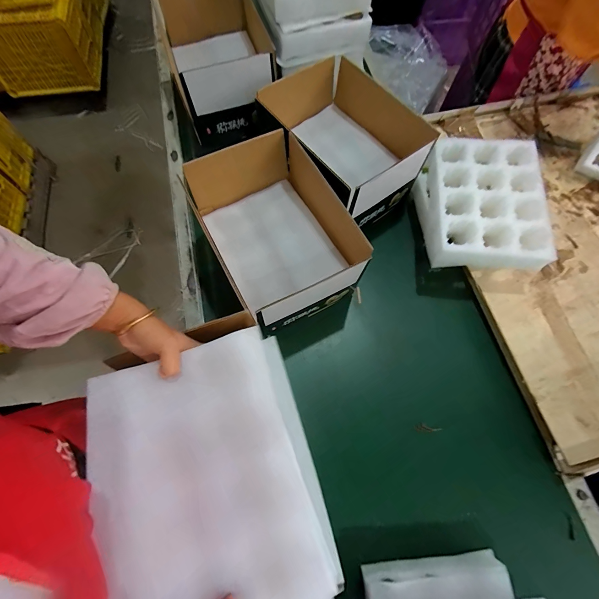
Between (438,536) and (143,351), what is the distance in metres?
0.571

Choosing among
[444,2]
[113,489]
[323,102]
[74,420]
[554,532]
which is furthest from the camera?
[444,2]

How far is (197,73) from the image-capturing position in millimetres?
669

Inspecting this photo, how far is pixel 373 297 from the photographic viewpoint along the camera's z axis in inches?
27.24

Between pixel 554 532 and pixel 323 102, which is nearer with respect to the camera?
pixel 554 532

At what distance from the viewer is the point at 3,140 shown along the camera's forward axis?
131.0cm

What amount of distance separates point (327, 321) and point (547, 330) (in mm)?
444

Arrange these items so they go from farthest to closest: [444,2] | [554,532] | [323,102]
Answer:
[444,2] → [323,102] → [554,532]

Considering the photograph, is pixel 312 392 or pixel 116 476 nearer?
pixel 116 476

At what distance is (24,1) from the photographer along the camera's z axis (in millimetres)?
1400

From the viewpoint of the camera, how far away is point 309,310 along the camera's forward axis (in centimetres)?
62.7

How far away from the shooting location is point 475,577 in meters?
0.468

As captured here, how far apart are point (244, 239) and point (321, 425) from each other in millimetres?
415

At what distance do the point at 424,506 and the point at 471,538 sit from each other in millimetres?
90

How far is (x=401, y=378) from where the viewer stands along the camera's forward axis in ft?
2.150

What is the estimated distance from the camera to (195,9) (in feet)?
2.590

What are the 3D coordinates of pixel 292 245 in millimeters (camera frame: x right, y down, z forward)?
(-15, -112, 644)

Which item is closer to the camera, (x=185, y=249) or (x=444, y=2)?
(x=185, y=249)

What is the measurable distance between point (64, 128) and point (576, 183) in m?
2.289

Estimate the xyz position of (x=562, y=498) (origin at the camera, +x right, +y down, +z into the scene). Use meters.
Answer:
(0.466, 0.354, 0.554)

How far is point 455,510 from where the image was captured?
561 millimetres

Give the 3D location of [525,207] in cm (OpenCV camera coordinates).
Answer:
(44.4, -18.0, 61.2)

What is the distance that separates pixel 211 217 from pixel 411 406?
0.579 m
